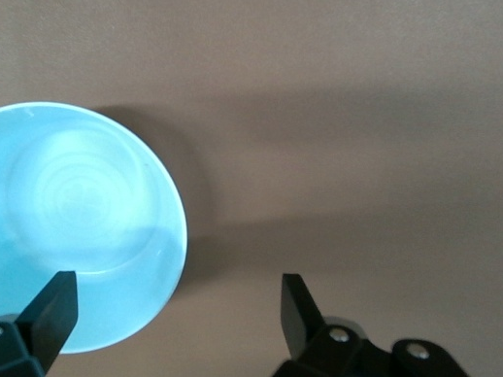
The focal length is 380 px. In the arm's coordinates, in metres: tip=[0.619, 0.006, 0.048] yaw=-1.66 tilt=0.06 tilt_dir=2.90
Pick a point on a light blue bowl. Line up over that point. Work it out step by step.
Light blue bowl: at (40, 188)
Where the gripper would land: (183, 274)
Error right in the image: about -0.078 m
Error up in the image: about 0.031 m
Image right, in the arm's axes = (cos(yaw), sin(yaw)) = (cos(-1.66), sin(-1.66)) = (-0.089, -0.996)
Image up, in the arm's axes = (-sin(yaw), cos(yaw)) = (0.996, -0.089)
Move = error right * image right + error up * image up = -0.078 * (-0.089, -0.996) + 0.031 * (0.996, -0.089) = (0.038, 0.075) m
Goal = tip + move = (0.619, 0.006) + (0.038, 0.075) = (0.657, 0.081) m
Length of the move = sqrt(0.038^2 + 0.075^2) = 0.084 m
Lined up before moving (within 0.02 m)? 0.084 >= 0.02, so no
